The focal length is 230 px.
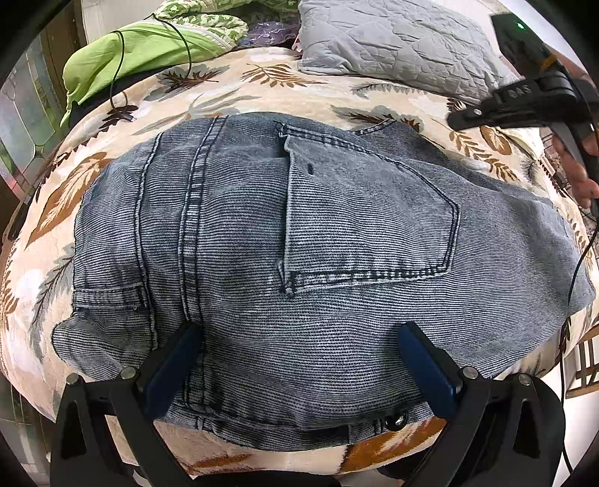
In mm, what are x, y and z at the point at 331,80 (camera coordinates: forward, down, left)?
(355, -311, -61)

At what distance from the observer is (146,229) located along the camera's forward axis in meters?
0.096

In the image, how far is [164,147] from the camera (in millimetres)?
125

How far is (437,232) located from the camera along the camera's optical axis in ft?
0.436

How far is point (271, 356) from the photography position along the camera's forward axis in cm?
8.7

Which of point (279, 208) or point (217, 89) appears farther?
point (217, 89)

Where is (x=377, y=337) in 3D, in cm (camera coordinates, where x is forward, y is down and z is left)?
(9.6, 4.3, -3.6)

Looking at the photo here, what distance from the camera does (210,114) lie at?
24.8cm

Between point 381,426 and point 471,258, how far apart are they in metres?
0.126

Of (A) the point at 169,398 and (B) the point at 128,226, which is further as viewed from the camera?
(B) the point at 128,226

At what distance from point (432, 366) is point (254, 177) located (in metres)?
0.115

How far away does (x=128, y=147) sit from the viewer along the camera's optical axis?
0.214 meters

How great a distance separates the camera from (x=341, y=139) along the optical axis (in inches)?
6.16

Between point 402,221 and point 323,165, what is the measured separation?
0.186ft

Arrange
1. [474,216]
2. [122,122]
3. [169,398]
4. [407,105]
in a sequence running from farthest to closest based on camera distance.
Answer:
[407,105] → [122,122] → [474,216] → [169,398]

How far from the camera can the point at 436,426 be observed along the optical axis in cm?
10.1

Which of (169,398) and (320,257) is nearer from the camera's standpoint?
(169,398)

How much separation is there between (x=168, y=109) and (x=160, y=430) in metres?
0.392

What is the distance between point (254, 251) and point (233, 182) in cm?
3.9

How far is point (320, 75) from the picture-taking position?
14.40 inches

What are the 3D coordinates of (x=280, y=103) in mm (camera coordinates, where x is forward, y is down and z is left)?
(269, -190, 25)

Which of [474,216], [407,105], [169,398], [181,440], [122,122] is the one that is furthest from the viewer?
[407,105]

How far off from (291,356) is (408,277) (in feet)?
0.234
